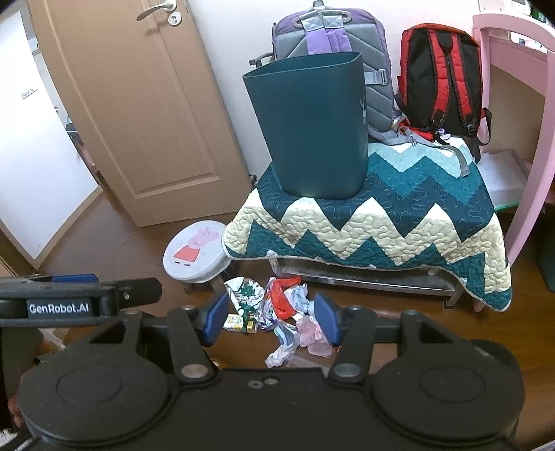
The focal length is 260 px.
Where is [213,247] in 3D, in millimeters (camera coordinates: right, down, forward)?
(-209, 42, 875)

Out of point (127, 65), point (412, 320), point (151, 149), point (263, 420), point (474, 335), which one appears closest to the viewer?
point (263, 420)

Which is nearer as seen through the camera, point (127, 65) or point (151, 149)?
point (127, 65)

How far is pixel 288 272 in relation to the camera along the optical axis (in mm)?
804

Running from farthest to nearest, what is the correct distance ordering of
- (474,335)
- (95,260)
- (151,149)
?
(95,260)
(151,149)
(474,335)

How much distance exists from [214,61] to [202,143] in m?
0.351

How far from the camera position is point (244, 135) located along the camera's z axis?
106.6 cm

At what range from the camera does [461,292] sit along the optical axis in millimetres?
579

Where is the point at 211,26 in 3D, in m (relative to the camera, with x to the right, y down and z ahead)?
(-0.231, -0.779, 0.707)

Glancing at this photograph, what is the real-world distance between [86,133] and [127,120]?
28.6 centimetres

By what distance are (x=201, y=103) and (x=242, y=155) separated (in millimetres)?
305

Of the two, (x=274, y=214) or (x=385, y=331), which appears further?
(x=274, y=214)

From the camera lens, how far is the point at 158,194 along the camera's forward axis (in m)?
1.229

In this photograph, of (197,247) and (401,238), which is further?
(197,247)

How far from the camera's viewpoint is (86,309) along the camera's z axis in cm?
11.1

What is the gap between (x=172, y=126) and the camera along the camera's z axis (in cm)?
95.3

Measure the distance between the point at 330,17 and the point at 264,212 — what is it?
0.534 m

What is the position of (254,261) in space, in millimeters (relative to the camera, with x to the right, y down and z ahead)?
(-76, 103, 1027)

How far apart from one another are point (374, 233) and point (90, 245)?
5.979 feet

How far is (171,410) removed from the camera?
42 millimetres

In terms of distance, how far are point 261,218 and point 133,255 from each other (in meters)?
0.989

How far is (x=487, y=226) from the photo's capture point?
399mm

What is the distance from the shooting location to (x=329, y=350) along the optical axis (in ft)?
2.154
